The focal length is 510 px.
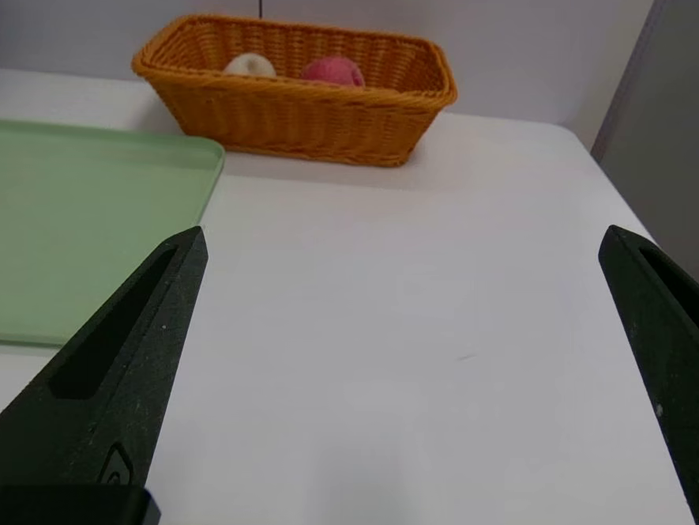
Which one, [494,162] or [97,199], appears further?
[494,162]

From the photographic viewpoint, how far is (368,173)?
49.5cm

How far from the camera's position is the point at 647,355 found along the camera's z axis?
0.311 feet

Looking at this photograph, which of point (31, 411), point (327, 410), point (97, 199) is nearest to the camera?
point (31, 411)

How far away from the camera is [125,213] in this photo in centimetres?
40.4

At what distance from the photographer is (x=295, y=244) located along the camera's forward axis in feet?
1.306

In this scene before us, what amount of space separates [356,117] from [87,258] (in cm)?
24.9

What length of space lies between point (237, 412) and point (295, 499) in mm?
58

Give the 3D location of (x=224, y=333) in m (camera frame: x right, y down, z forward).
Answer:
(-0.077, 0.044, 0.321)

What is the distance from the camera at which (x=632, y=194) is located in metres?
0.758

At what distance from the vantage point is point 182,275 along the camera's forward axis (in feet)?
0.331

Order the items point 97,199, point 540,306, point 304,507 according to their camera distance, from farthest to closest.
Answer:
point 97,199 → point 540,306 → point 304,507

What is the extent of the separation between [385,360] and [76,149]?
0.352 metres

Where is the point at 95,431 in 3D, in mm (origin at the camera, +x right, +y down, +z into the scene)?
(-33, 22, 68)

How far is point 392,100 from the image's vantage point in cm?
43.6

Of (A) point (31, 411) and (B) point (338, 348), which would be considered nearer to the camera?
(A) point (31, 411)

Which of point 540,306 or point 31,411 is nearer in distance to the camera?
point 31,411

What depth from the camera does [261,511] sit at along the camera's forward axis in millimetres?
238

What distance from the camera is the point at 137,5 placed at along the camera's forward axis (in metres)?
0.577

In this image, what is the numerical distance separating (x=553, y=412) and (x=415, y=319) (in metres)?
0.103

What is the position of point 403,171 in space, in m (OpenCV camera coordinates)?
(0.053, -0.089, 0.505)

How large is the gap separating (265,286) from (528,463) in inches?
7.81

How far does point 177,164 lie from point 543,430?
0.372 metres
